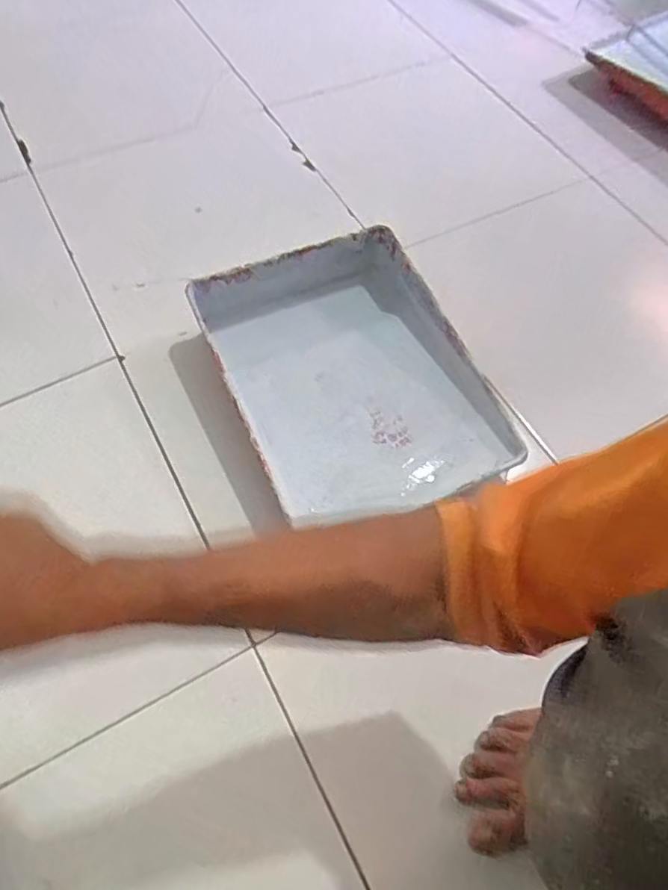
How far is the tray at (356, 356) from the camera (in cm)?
67.8
